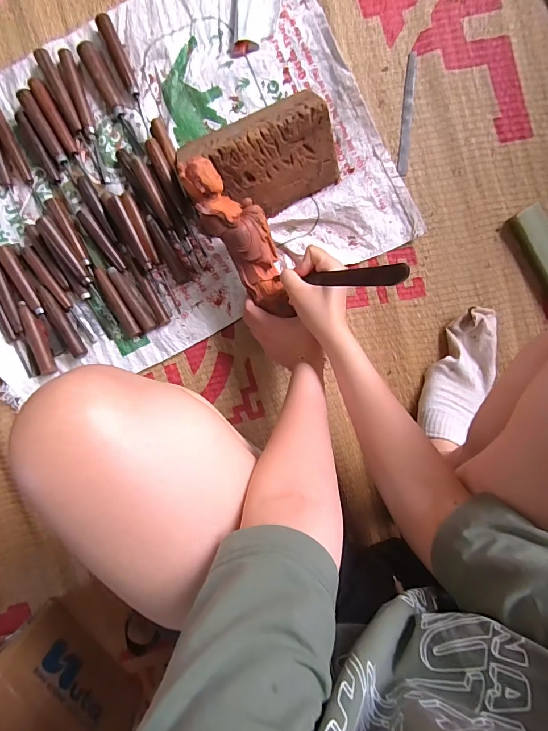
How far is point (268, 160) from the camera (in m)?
0.480
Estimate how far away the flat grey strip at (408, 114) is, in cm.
53.8
